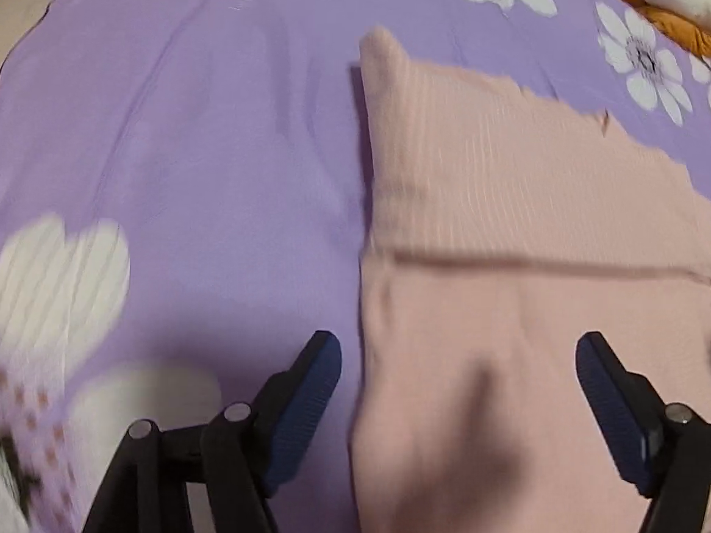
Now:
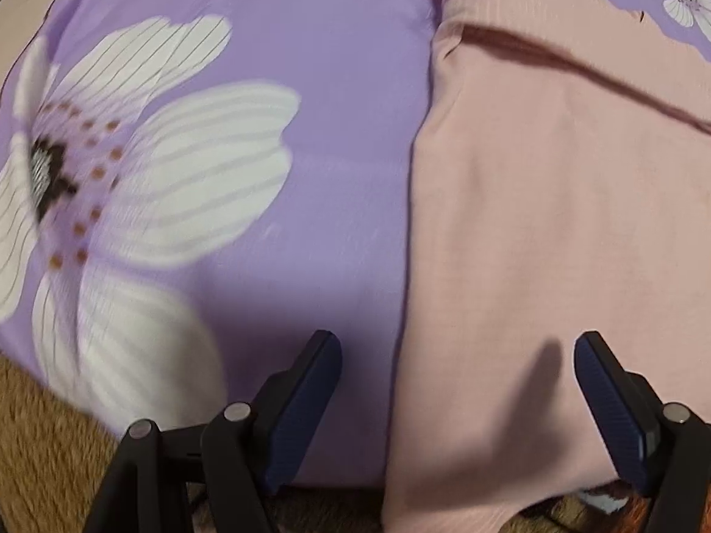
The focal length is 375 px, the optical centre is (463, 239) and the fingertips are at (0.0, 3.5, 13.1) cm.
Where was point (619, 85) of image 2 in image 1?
[580, 268]
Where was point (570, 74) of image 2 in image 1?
[524, 270]
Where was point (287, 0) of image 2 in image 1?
[188, 197]
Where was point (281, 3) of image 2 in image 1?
[182, 203]
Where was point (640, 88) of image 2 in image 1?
[604, 263]
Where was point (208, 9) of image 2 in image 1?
[102, 209]
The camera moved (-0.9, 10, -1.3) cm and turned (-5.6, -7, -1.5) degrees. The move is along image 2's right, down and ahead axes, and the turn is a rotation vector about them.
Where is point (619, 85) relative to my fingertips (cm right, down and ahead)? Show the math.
Same point in image 1: (580, 268)
Lens distortion: too large to triangulate
Depth by eye ~ 22.1 cm
Right of the camera ~ 10.5 cm
Down from the camera ~ -10.3 cm
Offset = (right, down, depth) - fingertips = (10.5, -10.3, 22.1) - (0.0, 3.5, 13.1) = (10.5, -13.8, 9.0) cm
Is that point where the fingertips would close? no
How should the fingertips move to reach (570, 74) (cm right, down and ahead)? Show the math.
Same point in image 1: (524, 270)
Lens distortion: too large to triangulate
Depth by eye ~ 21.0 cm
Right of the camera ~ 6.7 cm
Down from the camera ~ -10.3 cm
Offset = (right, down, depth) - fingertips = (6.7, -10.3, 21.0) - (0.0, 3.5, 13.1) = (6.7, -13.8, 7.9) cm
Is that point where the fingertips would close? no
